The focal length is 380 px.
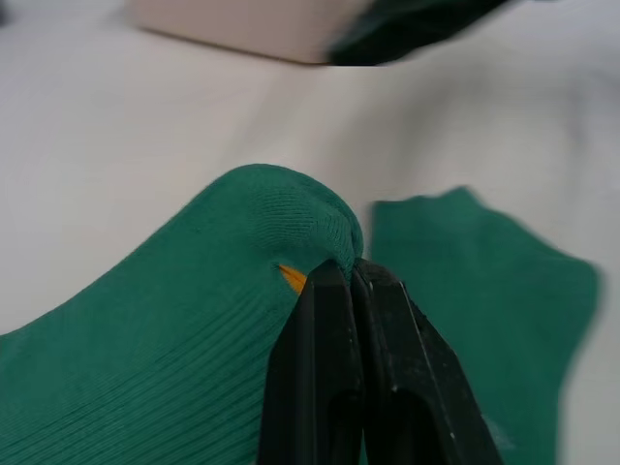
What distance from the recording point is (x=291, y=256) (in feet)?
0.358

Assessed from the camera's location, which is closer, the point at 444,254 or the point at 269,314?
the point at 269,314

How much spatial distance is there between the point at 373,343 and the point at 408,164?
19.4 cm

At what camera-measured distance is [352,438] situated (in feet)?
0.192

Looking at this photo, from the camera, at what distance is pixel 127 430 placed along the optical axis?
10.2cm

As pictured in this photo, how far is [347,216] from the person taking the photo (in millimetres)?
111

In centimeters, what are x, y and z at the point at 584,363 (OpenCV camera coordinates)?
(11.6, 5.9, 16.0)

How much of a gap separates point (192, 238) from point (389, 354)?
0.085m

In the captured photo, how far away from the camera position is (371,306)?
0.069 m

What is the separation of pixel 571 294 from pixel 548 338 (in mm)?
24

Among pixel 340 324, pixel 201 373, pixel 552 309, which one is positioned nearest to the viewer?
pixel 340 324

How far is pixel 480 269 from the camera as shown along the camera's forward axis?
0.577 ft

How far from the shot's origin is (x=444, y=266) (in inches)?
7.02

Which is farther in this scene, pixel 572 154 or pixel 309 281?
pixel 572 154

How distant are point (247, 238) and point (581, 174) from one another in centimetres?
22.2

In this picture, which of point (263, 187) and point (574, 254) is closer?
point (263, 187)

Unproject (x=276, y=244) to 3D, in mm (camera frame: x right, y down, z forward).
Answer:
(-12, 5, 112)

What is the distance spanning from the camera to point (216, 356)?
0.101 meters

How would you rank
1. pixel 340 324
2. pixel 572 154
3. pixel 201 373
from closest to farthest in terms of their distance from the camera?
pixel 340 324 < pixel 201 373 < pixel 572 154

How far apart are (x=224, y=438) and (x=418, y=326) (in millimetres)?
57

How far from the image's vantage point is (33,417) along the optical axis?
0.108m

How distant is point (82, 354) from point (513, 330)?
0.544 ft

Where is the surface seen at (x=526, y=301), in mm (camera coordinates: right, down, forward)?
(92, 32, 165)
